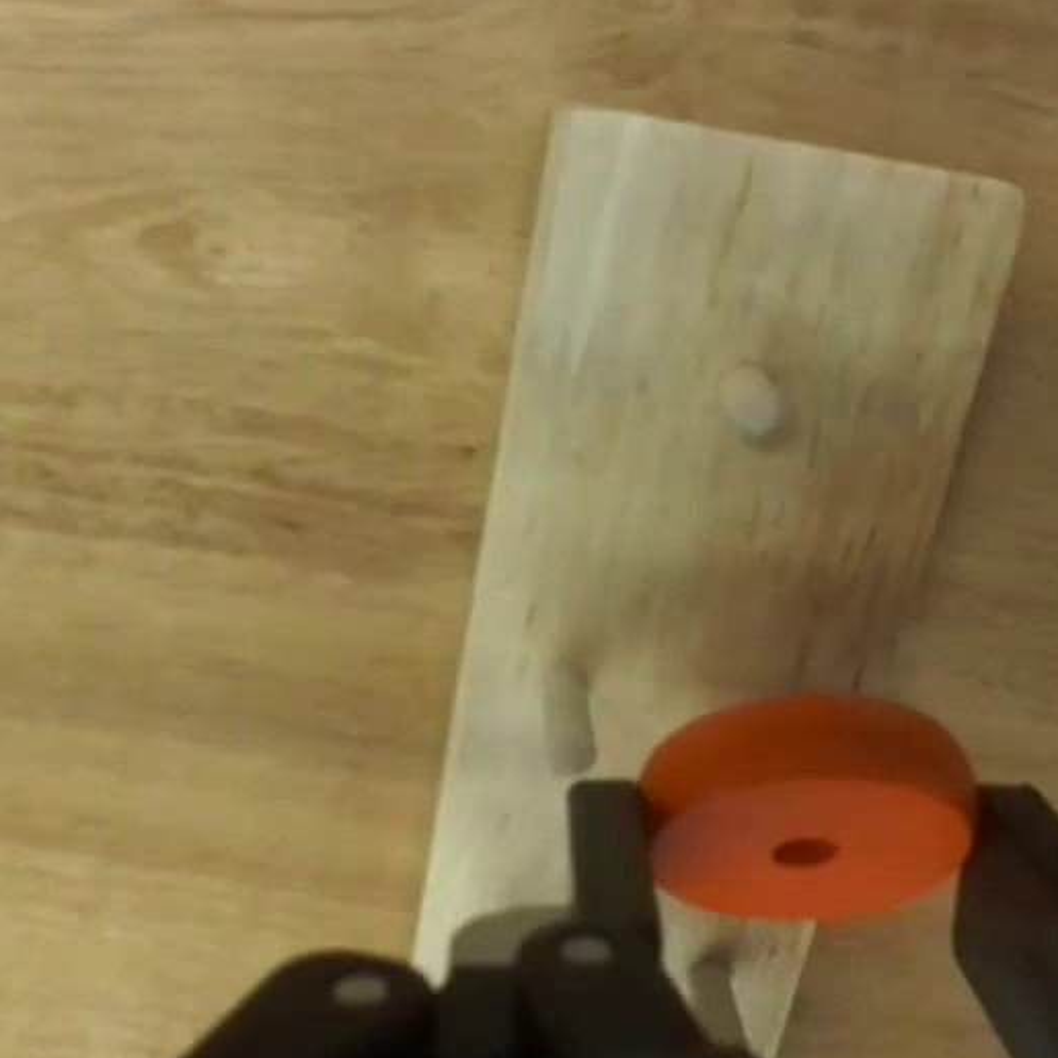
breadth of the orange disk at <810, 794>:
3.4 centimeters
